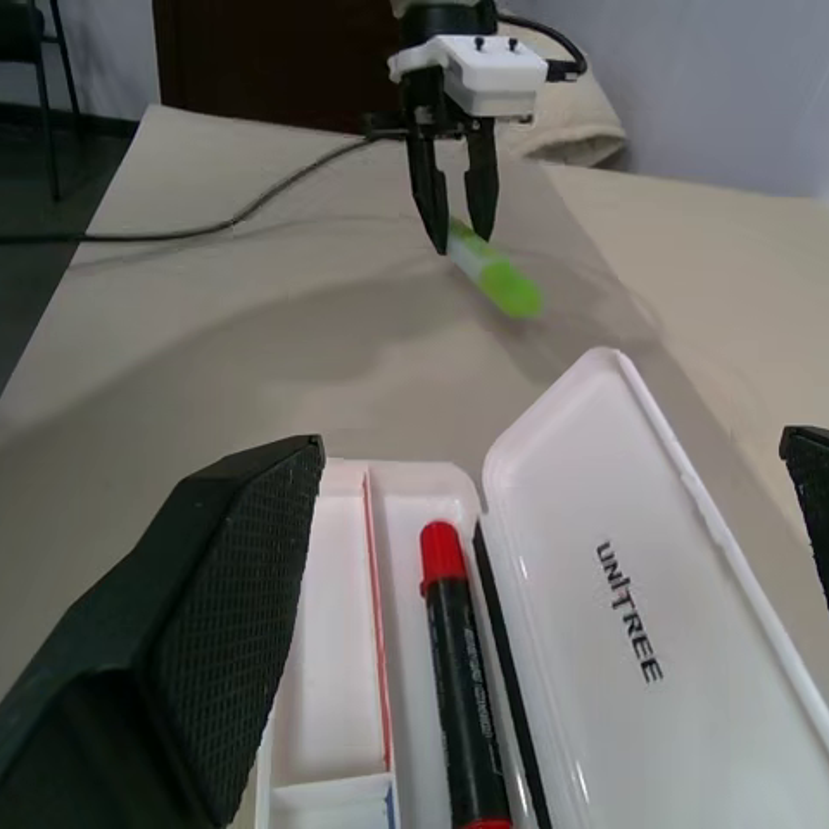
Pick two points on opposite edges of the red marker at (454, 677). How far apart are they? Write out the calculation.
Actual size ≈ 1.7 cm
Opposite edges: (435, 680), (485, 673)
Apparent size = √((485 − 435)² + (680 − 673)²) = 50 px
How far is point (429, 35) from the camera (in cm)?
32.5
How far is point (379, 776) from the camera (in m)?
0.214
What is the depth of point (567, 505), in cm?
25.1
